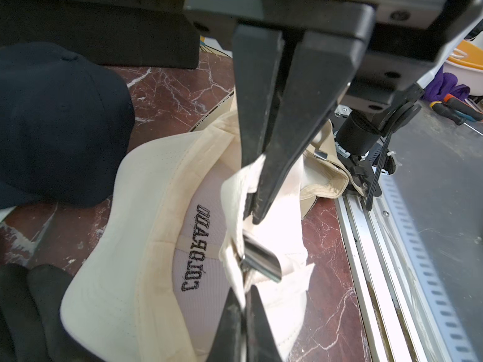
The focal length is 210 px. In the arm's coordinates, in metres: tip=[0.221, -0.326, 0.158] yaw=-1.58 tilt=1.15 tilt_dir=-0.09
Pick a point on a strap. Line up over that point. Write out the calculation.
Strap: pixel (236, 196)
Spot straight below the gripper: (243, 293)
Offset right in the image ~ -0.009 m
Offset up in the image ~ 0.027 m
Image right, in the arm's axes = (cos(yaw), sin(yaw)) = (cos(-1.58), sin(-1.58)) = (-0.009, -1.000)
Image up, in the arm's axes = (-sin(yaw), cos(yaw)) = (1.000, -0.009)
Move = offset right * image right + offset up * image up = -0.009 * (-0.009, -1.000) + 0.027 * (1.000, -0.009) = (0.027, 0.009) m
New position = tip + move = (0.221, -0.326) + (0.027, 0.009) = (0.248, -0.317) m
Distance to move = sqrt(0.027**2 + 0.009**2) = 0.028 m
Already lined up (within 0.02 m)? 0.028 >= 0.02, so no
